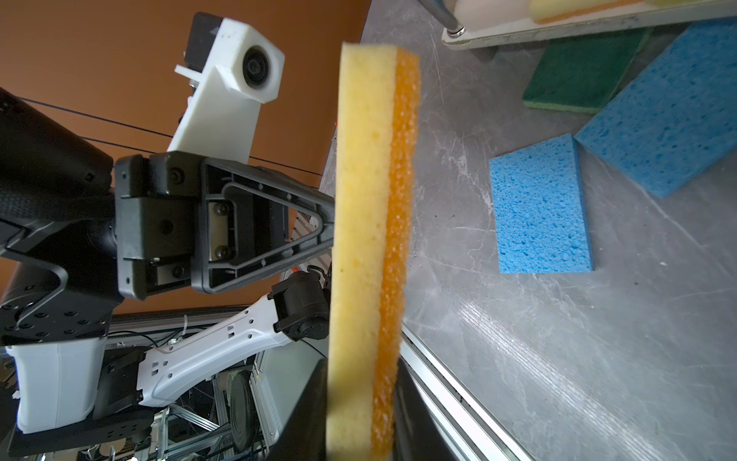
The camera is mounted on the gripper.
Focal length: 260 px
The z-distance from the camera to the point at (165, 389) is 13.3in.
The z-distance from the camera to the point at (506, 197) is 11.0in.
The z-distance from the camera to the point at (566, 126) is 10.0in.
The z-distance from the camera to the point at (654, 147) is 7.8in.
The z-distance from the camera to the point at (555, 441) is 9.4in.
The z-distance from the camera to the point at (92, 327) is 7.8in.
